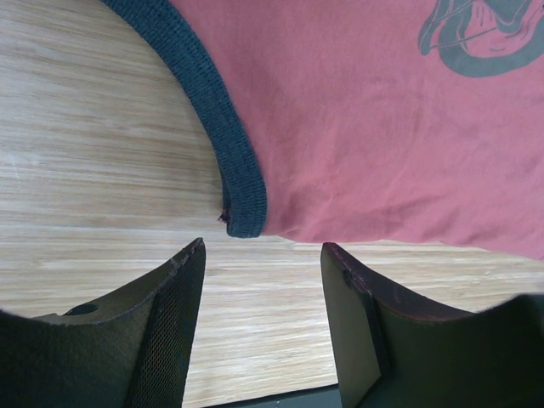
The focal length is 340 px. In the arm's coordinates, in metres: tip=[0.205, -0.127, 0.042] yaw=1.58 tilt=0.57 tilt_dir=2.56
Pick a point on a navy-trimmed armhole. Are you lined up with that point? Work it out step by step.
Navy-trimmed armhole: pixel (155, 19)
Spot straight below the gripper: (247, 220)
Offset right in the image ≈ -0.034 m
Offset up in the image ≈ 0.091 m
Image right, in the arm's axes = (cos(yaw), sin(yaw)) = (cos(1.58), sin(1.58)) = (-0.009, 1.000)
Image up, in the arm's axes = (-sin(yaw), cos(yaw)) = (-1.000, -0.009)
Move = offset right × image right + offset up × image up = -0.034 × (-0.009, 1.000) + 0.091 × (-1.000, -0.009) = (-0.091, -0.035) m
New position = tip + move = (0.205, -0.127) + (-0.091, -0.035) = (0.114, -0.162) m
Length of the move = √((-0.091)² + (-0.035)²) = 0.097 m
Lined up (within 0.02 m)? 0.097 ≥ 0.02, so no
